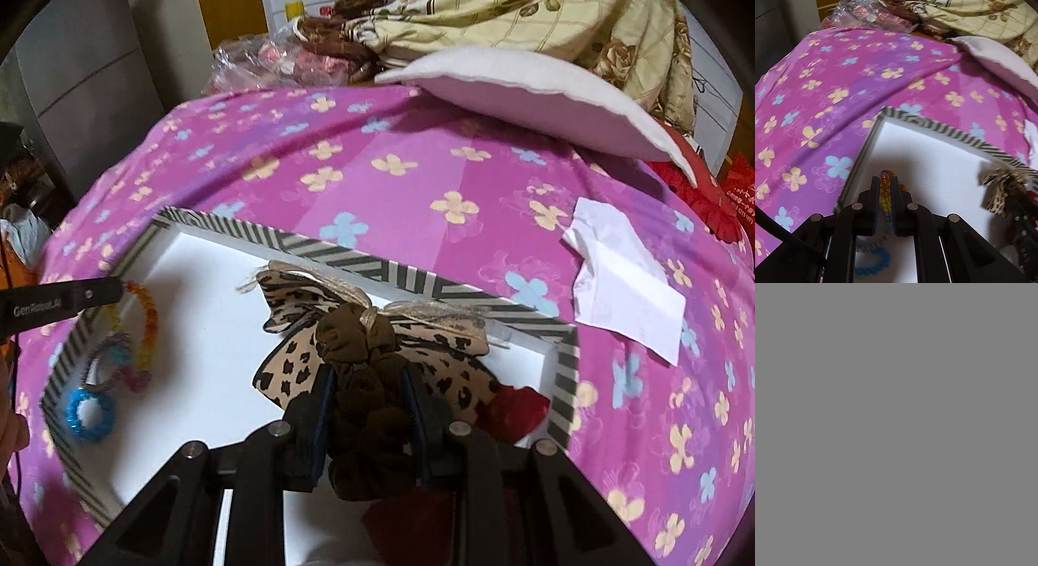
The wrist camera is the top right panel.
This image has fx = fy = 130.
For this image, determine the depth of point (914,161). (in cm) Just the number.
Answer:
17.5
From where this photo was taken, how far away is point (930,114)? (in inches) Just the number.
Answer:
8.5
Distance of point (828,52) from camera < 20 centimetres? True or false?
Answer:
false
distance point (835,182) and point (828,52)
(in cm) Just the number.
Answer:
36.4
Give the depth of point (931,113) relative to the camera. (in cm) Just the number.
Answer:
21.7
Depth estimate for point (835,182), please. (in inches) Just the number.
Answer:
6.1
